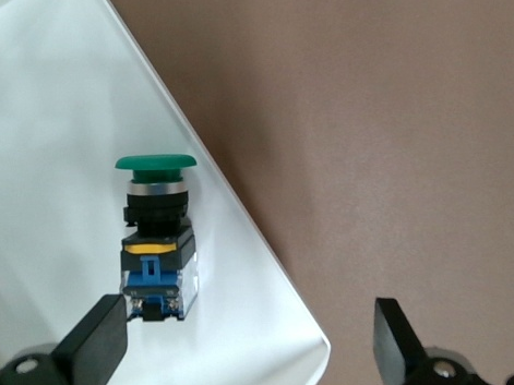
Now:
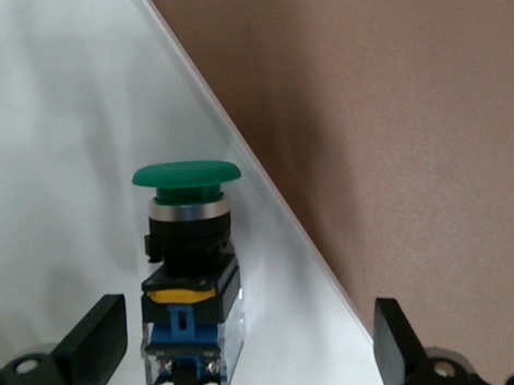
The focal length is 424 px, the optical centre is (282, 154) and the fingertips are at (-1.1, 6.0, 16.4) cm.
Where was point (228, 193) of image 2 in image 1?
[187, 177]
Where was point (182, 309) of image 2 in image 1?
[151, 259]
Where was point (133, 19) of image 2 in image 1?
[116, 46]
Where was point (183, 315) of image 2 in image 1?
[152, 264]
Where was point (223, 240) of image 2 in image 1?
[182, 211]
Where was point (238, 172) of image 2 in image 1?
[195, 161]
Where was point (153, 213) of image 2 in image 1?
[130, 189]
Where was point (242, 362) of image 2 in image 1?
[196, 307]
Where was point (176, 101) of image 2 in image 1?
[148, 109]
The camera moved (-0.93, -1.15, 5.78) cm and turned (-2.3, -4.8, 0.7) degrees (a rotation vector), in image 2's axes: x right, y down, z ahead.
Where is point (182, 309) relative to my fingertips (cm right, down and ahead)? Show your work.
In image 1: (151, 259)
Lens distortion: small
Without the rotation = (151, 259) rotated by (2.3, 4.8, -0.7) degrees = (191, 240)
Parallax in y = 240 − 309 = -69 px
Pixels from centre = 240 − 154 = 86 px
Depth = (focal length × move down − pixels from centre × move ahead) / parallax = (424 × (-1.15) − 86 × 5.78) / (-69) = (-487.6 − 497.08) / (-69) = -984.68 / (-69) = 14.3 cm
Right of the camera = (x − centre x) × depth / focal length = (182 − 282) × 14.3 / 424 = -3.4 cm
Down from the camera = (y − centre y) × depth / focal length = (309 − 154) × 14.3 / 424 = 5.2 cm
From the fingertips = (right, down, depth) − fingertips = (-3.4, 5.2, 14.3) − (-1.1, 6.0, 16.4) = (-2.3, -0.8, -2.1) cm
Would the fingertips close on that exact spot? maybe
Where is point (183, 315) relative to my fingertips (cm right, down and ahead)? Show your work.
In image 1: (152, 264)
Lens distortion: small
Without the rotation = (152, 264) rotated by (2.3, 4.8, -0.7) degrees = (192, 245)
Parallax in y = 245 − 315 = -70 px
Pixels from centre = 245 − 154 = 91 px
Depth = (focal length × move down − pixels from centre × move ahead) / parallax = (424 × (-1.15) − 91 × 5.78) / (-70) = (-487.6 − 525.98) / (-70) = -1013.58 / (-70) = 14.5 cm
Right of the camera = (x − centre x) × depth / focal length = (183 − 282) × 14.5 / 424 = -3.4 cm
Down from the camera = (y − centre y) × depth / focal length = (315 − 154) × 14.5 / 424 = 5.5 cm
From the fingertips = (right, down, depth) − fingertips = (-3.4, 5.5, 14.5) − (-1.1, 6.0, 16.4) = (-2.3, -0.5, -1.9) cm
Would the fingertips close on that exact spot? maybe
